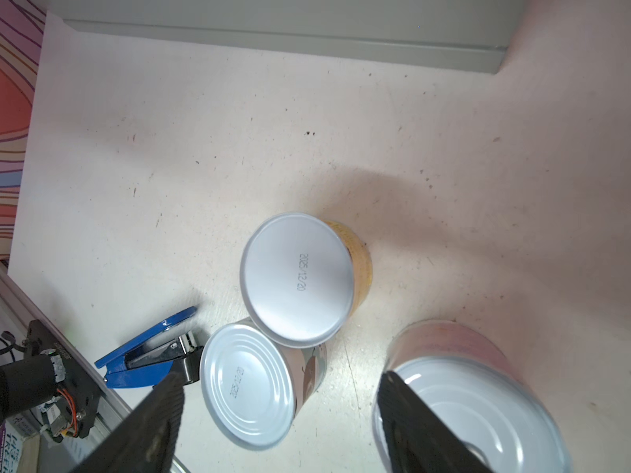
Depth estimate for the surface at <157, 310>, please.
0.281 m
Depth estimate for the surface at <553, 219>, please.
0.170 m
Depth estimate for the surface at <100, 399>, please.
0.314 m
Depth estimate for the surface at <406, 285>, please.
0.196 m
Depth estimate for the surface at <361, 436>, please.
0.204 m
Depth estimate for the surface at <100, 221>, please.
0.322 m
